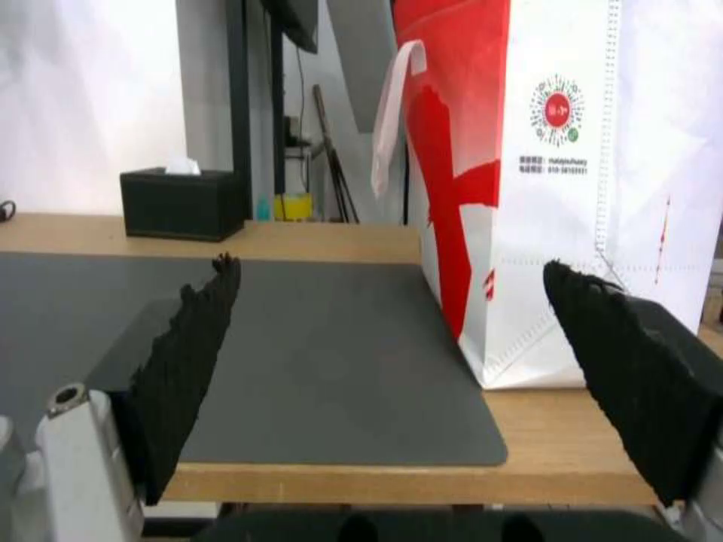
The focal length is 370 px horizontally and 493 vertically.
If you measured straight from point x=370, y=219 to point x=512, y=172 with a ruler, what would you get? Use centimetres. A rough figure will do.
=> 281 centimetres
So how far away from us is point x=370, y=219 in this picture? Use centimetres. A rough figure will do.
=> 312 centimetres
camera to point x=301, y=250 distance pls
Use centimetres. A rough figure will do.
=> 70 centimetres
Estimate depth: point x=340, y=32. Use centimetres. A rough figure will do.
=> 192 centimetres
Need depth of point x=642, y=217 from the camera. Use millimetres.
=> 323 millimetres
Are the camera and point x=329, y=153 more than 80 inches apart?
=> yes
